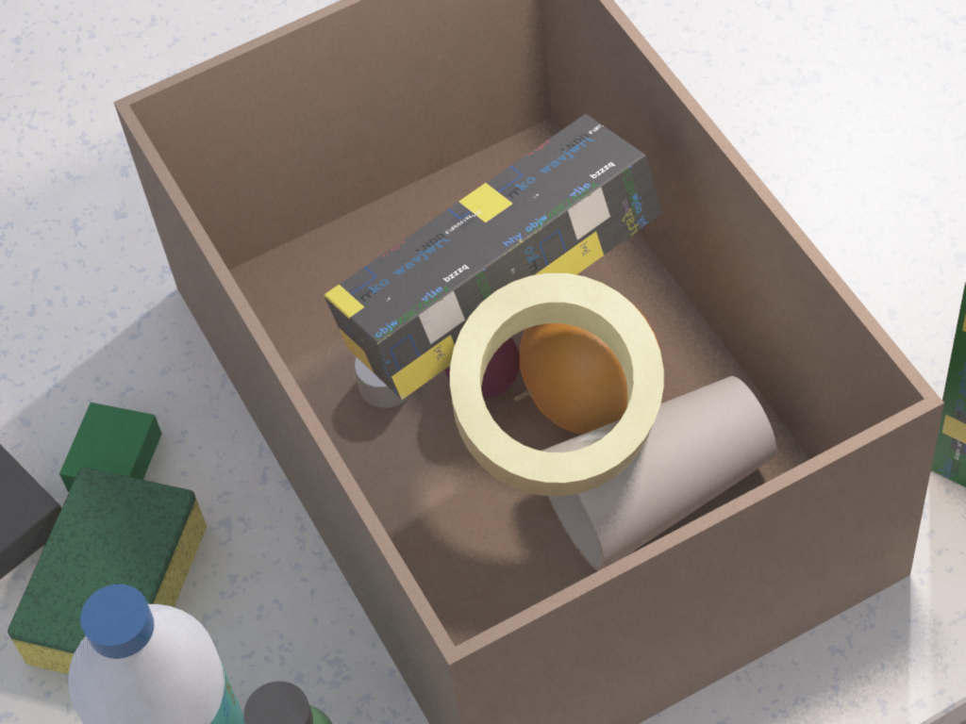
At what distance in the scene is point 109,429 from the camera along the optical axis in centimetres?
117.4

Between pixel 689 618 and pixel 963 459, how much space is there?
0.203 metres

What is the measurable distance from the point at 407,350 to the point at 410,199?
0.243 metres

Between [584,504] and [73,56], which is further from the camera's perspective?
[73,56]

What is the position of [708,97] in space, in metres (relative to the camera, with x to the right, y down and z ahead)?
(0.140, -0.164, 1.301)

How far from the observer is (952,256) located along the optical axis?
121.9 cm

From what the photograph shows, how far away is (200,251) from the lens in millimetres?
1057

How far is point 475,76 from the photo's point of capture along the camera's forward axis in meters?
1.232

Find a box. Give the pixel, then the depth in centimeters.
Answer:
[493, 250], 105.5 centimeters

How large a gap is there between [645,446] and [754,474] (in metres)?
0.091

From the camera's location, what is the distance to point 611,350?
1082 mm

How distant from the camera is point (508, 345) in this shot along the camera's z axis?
1.163 metres

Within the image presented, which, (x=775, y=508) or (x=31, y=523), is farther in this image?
(x=31, y=523)

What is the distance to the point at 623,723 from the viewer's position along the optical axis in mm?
1062

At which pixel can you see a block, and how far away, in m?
(112, 443), 1.169 m

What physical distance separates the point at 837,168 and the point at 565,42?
0.187 meters

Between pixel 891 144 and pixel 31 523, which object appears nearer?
pixel 31 523

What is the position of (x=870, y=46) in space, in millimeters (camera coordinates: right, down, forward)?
(243, -198, 1313)

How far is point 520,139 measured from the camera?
129.0 centimetres
